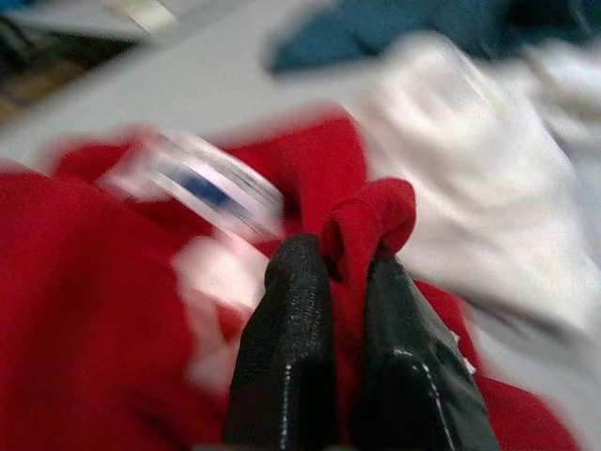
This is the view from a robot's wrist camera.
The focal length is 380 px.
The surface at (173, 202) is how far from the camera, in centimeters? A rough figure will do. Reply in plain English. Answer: The z-distance from the camera to the surface at (173, 202) is 17cm.
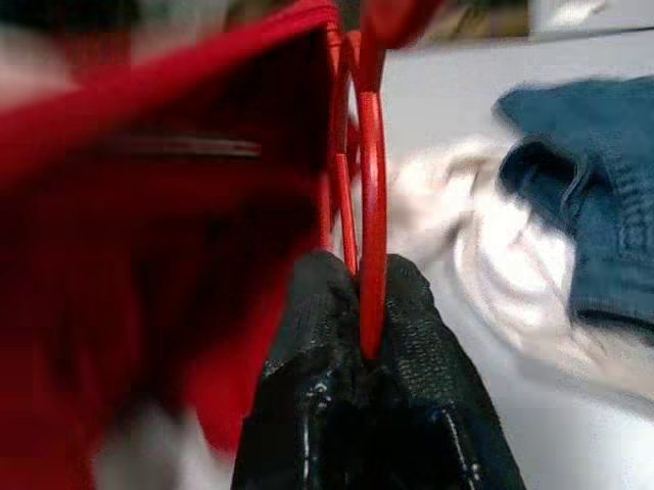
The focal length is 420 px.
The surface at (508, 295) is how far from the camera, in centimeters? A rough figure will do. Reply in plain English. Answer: The z-distance from the camera to the surface at (508, 295) is 23cm.
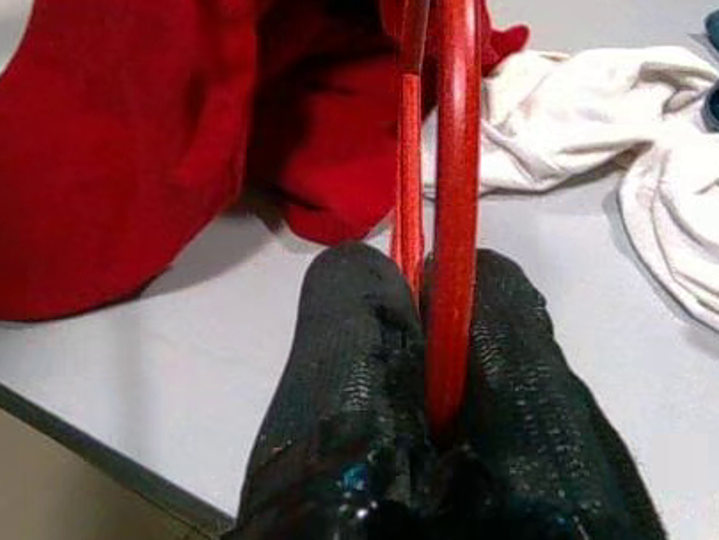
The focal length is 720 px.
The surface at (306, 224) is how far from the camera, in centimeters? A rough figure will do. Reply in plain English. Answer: The z-distance from the camera to the surface at (306, 224) is 31cm.
